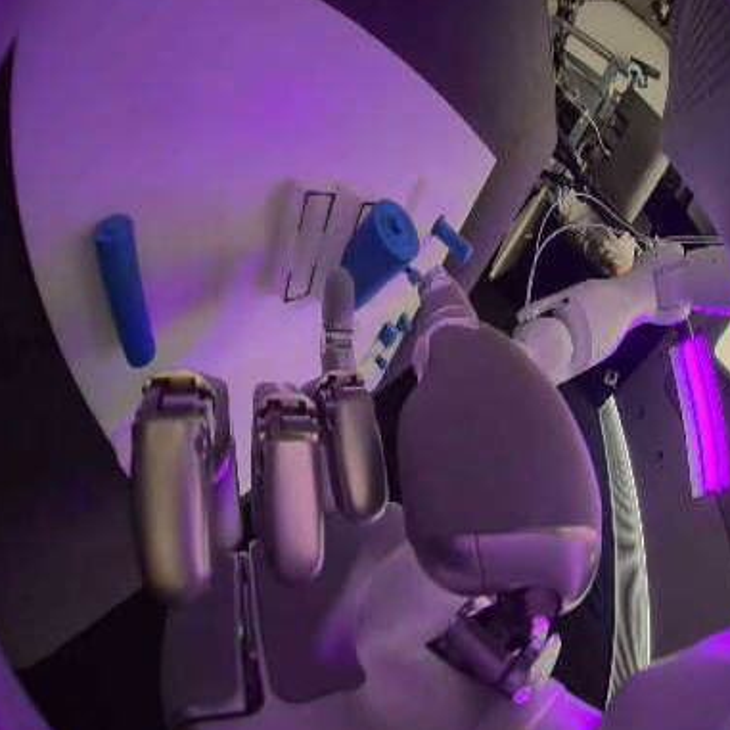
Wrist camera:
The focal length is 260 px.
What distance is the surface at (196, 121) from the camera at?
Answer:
6.4cm
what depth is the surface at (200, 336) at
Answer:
12.4cm
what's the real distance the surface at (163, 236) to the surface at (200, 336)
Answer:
5.3cm
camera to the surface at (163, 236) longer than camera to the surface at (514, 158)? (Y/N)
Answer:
N
